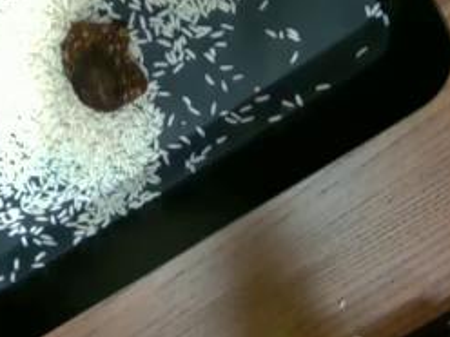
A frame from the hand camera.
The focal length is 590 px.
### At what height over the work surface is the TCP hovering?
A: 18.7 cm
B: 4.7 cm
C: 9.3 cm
A

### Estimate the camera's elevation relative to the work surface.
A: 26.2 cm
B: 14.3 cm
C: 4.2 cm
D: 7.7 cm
A

